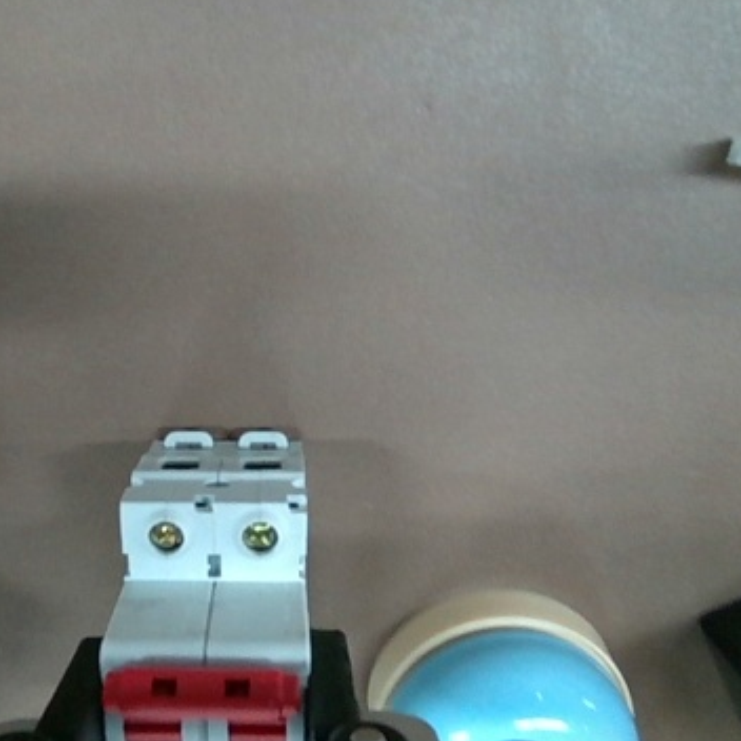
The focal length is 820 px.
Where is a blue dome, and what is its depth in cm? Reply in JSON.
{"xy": [499, 687], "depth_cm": 17.7}
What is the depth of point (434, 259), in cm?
18.1
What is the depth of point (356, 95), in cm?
17.2
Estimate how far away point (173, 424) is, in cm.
19.5
